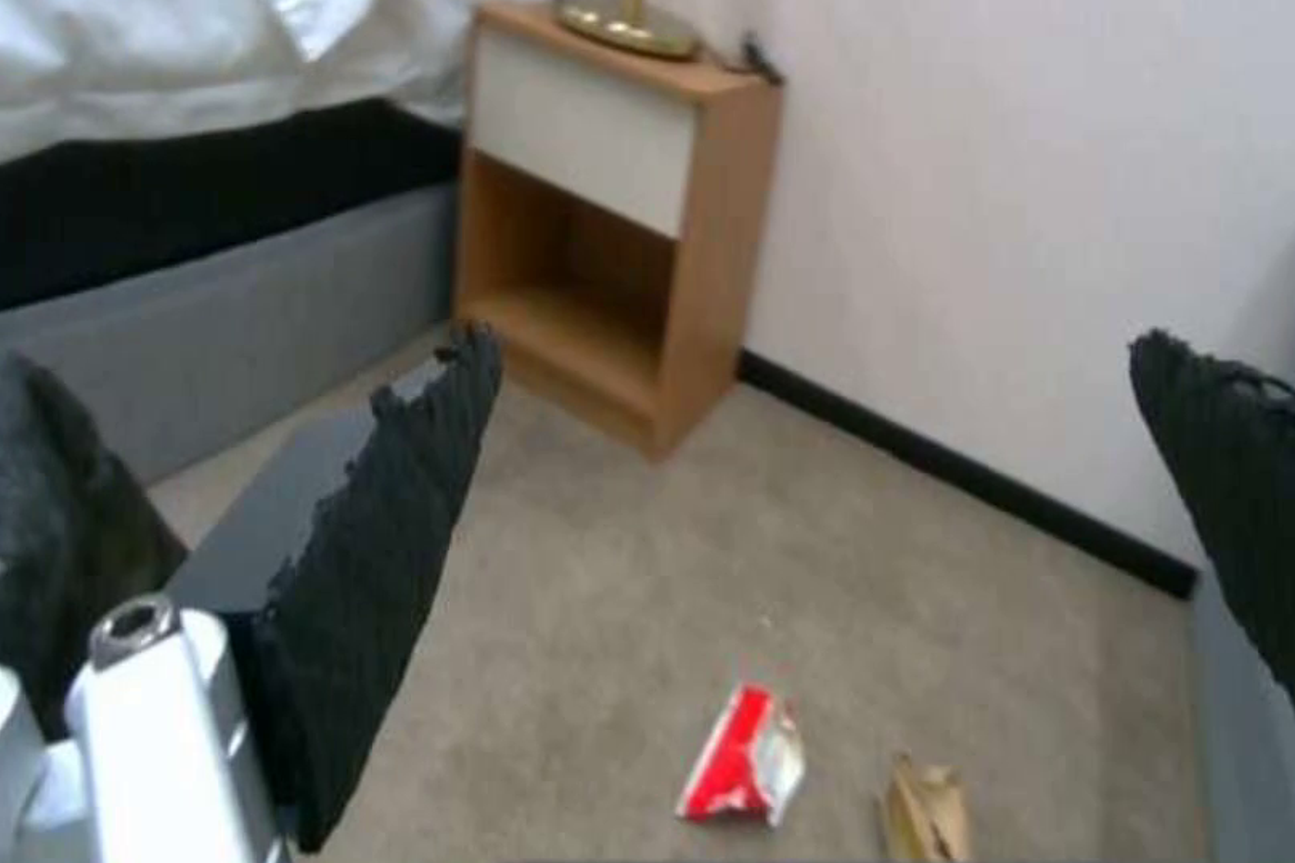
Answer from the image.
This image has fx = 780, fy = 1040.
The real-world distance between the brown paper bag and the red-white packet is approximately 19.0 cm.
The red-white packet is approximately 10.4 cm in width.
